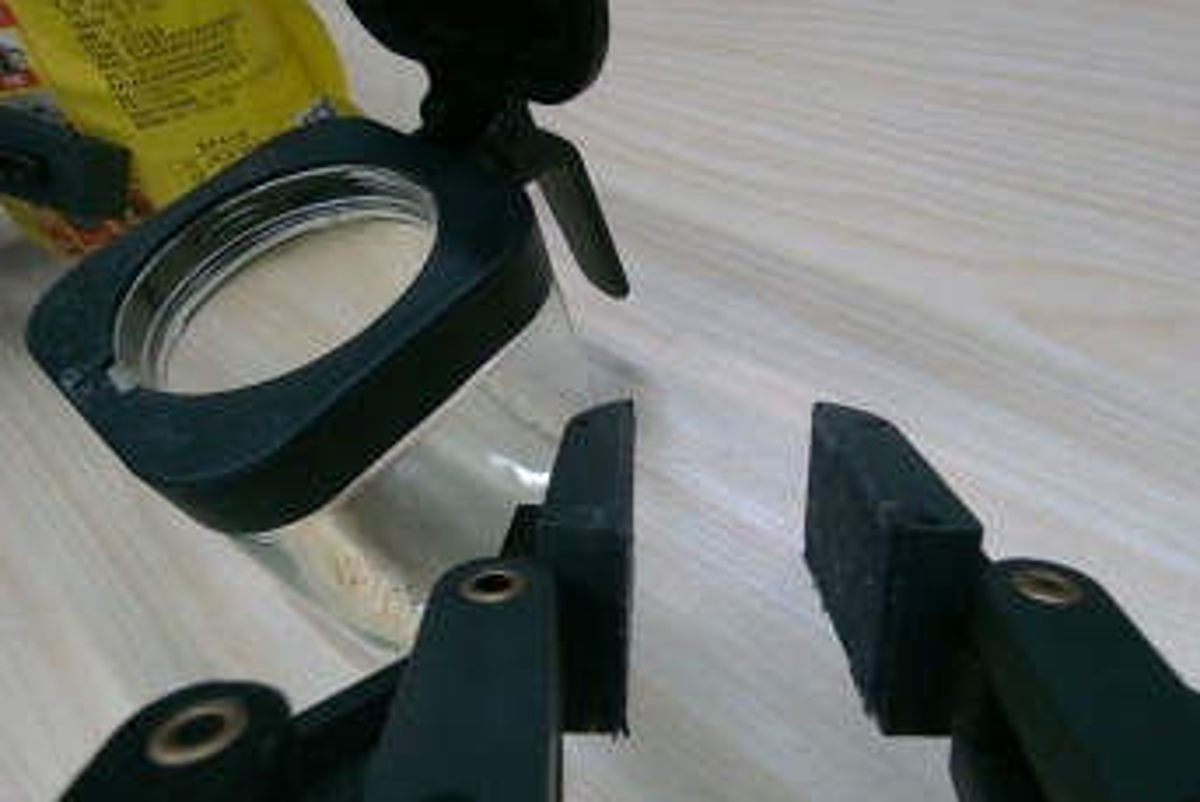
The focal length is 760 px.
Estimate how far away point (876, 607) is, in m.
0.078
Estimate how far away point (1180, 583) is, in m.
0.154
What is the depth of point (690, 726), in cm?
15.2
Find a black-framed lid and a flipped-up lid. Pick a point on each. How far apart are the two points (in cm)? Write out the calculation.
Black-framed lid: pixel (253, 450), depth ≈ 10.3 cm
Flipped-up lid: pixel (502, 43), depth ≈ 12.8 cm
Offset in the image plane ≈ 7.3 cm
Depth offset = 12.8 − 10.3 = 2.5 cm
Total distance = √(offset in the image plane² + depth offset²) = √(7.3² + 2.5²) = 7.7 cm
